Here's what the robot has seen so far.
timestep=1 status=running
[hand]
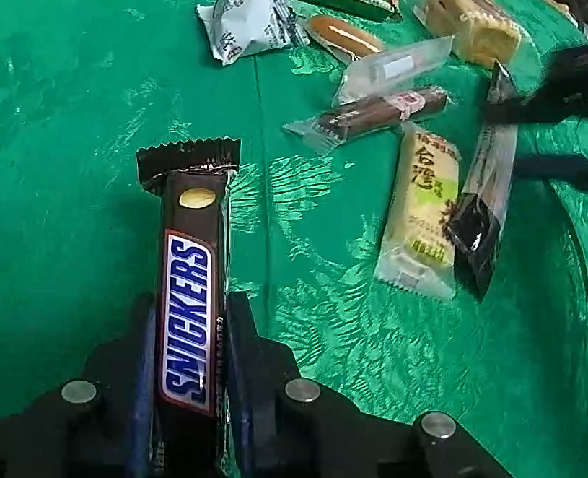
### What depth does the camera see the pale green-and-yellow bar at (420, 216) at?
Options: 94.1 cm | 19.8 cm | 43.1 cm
19.8 cm

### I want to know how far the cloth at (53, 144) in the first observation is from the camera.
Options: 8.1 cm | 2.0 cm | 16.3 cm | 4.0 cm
16.3 cm

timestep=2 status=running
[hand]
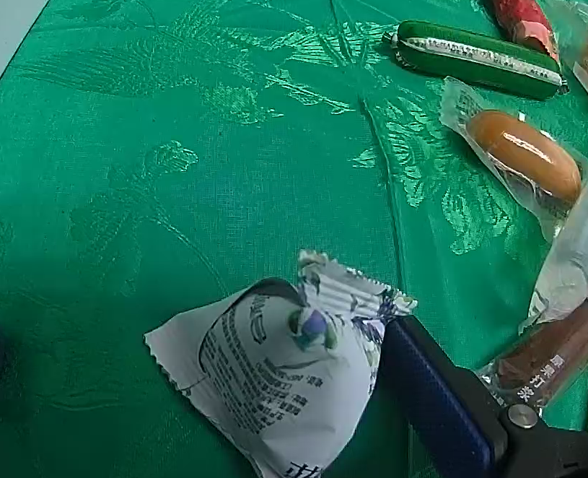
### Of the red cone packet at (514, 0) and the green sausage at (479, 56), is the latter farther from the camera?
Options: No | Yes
No

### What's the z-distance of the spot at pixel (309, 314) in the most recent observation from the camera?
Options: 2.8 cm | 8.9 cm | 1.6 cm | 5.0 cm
8.9 cm

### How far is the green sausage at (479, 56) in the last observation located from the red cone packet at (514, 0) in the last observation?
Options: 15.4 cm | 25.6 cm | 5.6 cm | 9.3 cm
9.3 cm

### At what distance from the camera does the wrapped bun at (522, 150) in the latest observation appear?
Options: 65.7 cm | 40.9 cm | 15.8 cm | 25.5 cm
15.8 cm

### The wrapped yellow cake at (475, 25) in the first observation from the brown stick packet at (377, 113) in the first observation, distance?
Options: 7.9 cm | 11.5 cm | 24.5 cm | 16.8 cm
16.8 cm

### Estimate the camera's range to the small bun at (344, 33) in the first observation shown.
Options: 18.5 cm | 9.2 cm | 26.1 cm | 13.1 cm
26.1 cm

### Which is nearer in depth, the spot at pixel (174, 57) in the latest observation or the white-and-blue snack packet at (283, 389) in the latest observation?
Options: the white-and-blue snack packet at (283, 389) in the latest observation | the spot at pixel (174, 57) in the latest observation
the white-and-blue snack packet at (283, 389) in the latest observation

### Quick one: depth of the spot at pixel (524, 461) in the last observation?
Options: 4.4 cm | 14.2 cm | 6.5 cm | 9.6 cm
6.5 cm

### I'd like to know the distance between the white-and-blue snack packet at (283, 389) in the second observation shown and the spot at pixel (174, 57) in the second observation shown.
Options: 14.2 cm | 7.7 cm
14.2 cm

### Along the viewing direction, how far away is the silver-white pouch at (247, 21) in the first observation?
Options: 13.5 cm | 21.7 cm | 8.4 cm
21.7 cm

